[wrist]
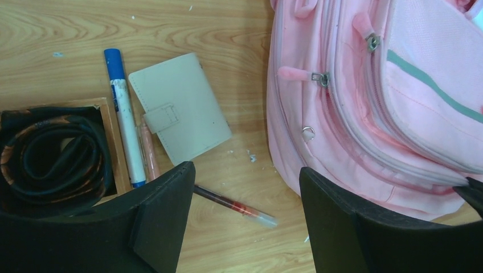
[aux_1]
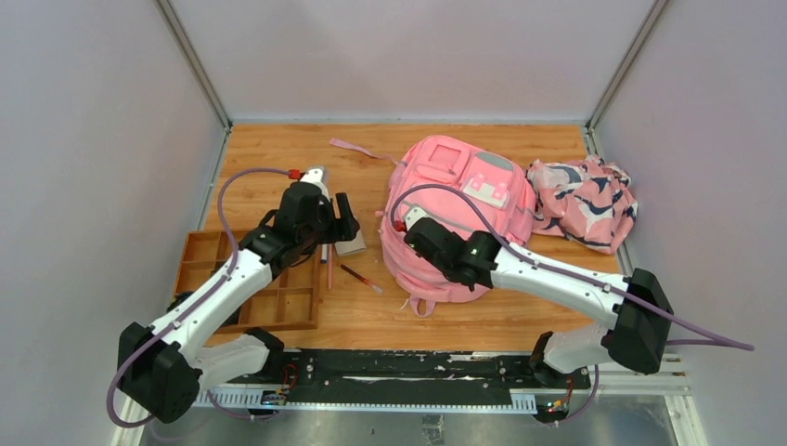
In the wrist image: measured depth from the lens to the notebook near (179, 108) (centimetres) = 26.0
